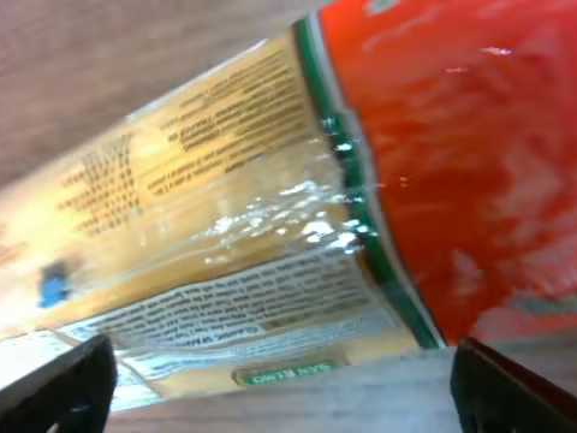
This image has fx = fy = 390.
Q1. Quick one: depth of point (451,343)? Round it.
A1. 4 in

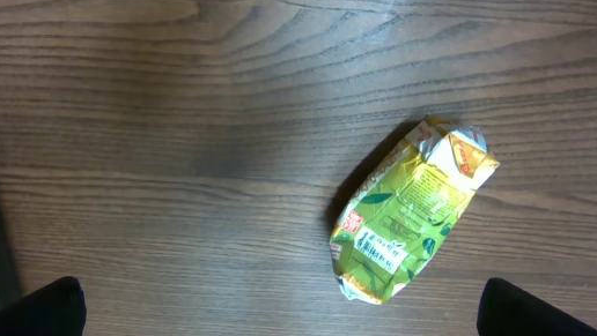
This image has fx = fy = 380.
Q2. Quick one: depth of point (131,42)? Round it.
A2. 10 in

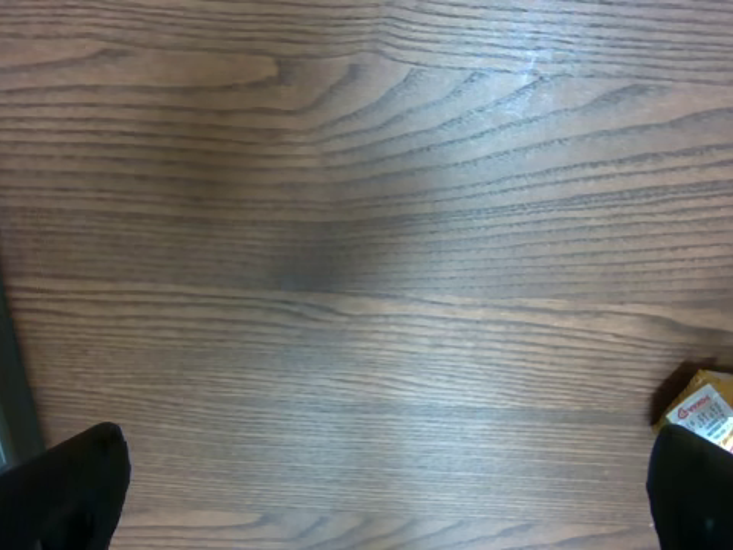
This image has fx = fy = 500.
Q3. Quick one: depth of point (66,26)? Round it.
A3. 10 in

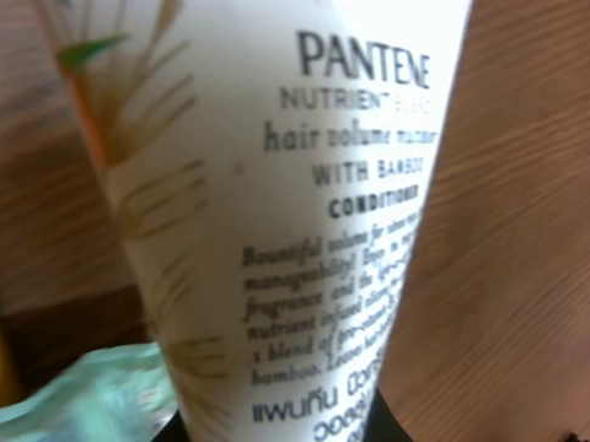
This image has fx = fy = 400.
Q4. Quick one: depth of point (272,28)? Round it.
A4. 2 in

